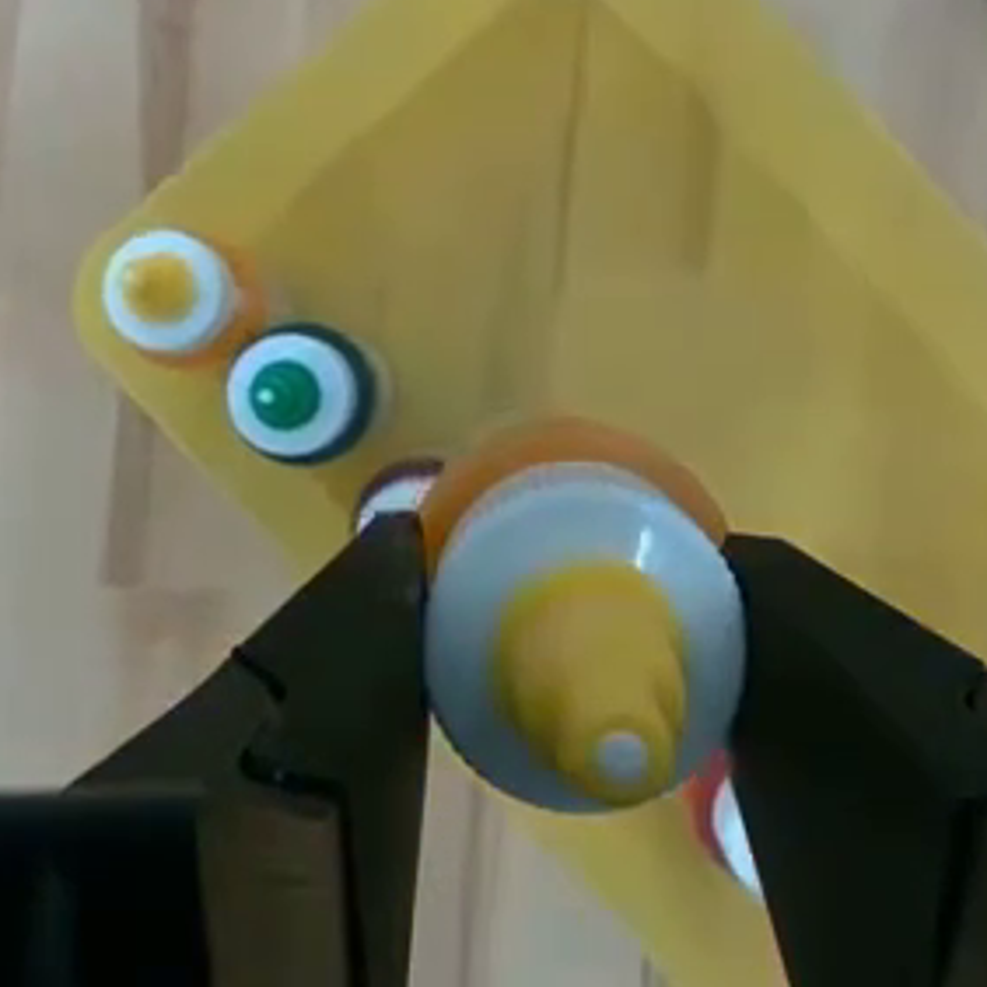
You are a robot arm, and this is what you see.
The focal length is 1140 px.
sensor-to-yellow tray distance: 35.0 cm
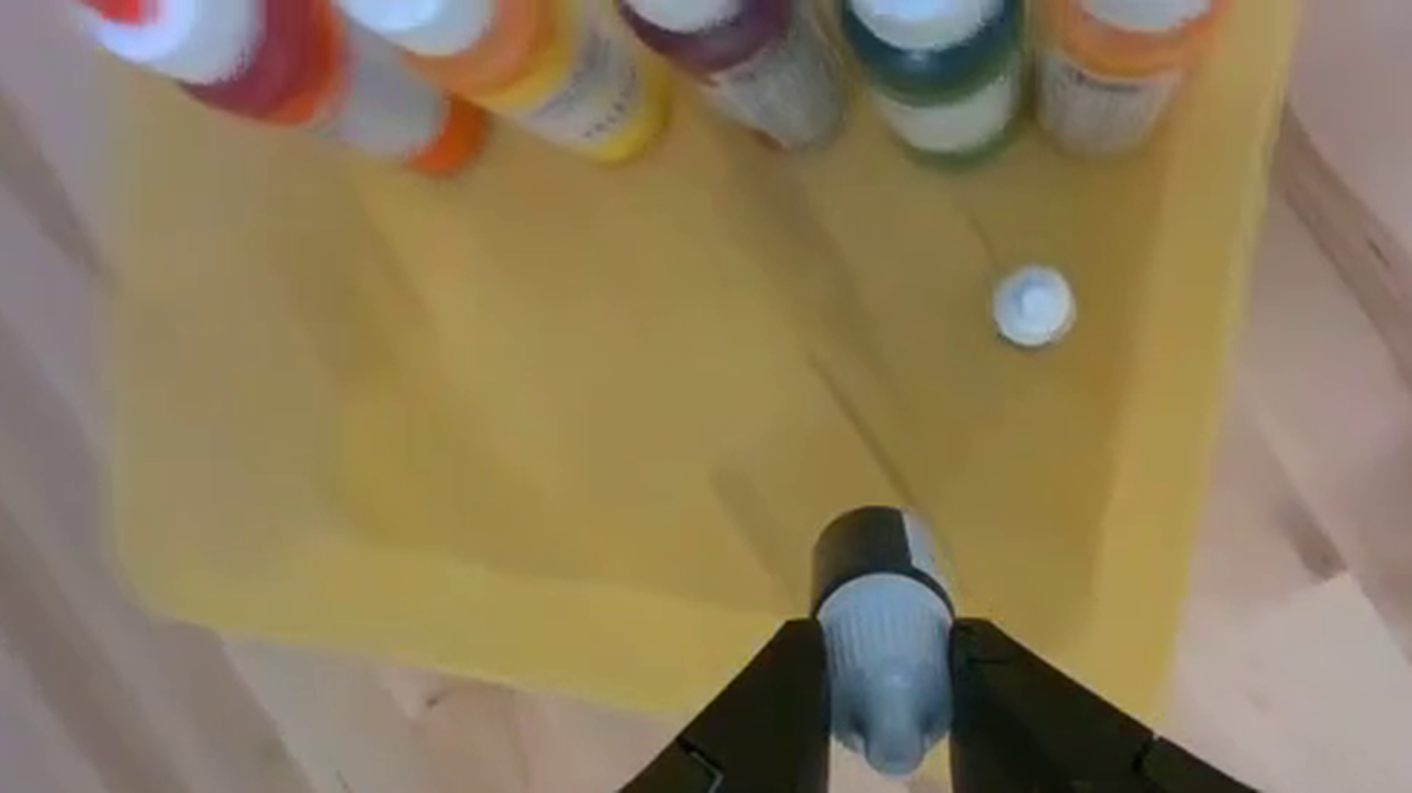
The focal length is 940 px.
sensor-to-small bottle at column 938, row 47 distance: 16.3 cm
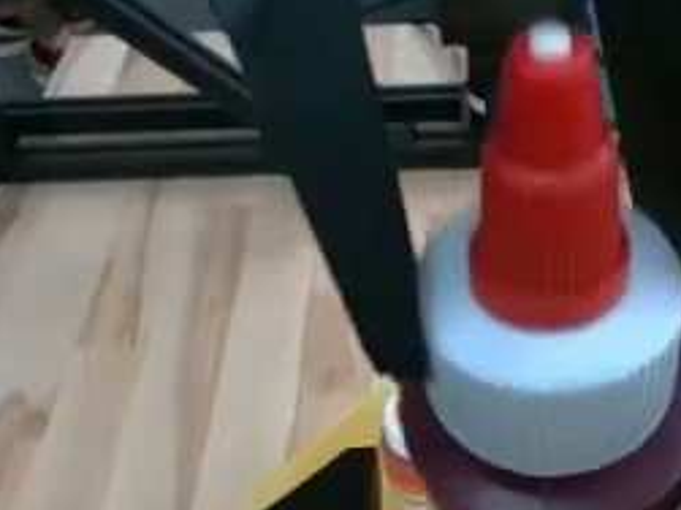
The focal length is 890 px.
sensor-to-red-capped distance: 7.2 cm
